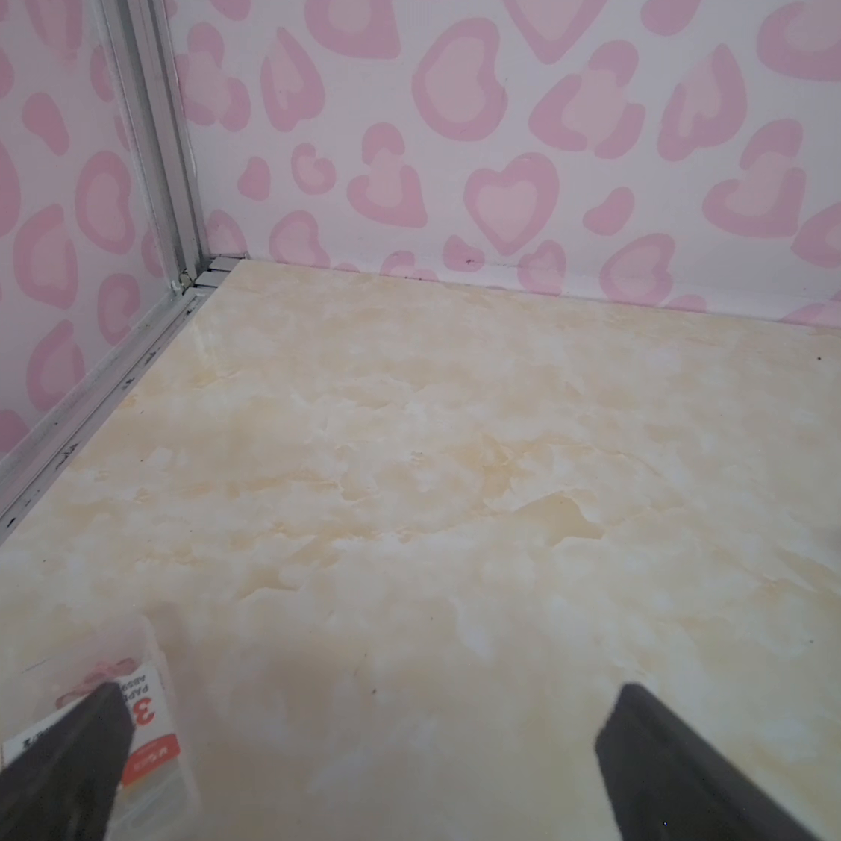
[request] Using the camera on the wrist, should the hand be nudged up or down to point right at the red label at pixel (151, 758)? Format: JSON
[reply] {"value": "down"}
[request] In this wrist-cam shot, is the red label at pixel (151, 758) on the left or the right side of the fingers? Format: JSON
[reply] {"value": "left"}
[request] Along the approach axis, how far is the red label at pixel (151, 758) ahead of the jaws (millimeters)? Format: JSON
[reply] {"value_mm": 37}
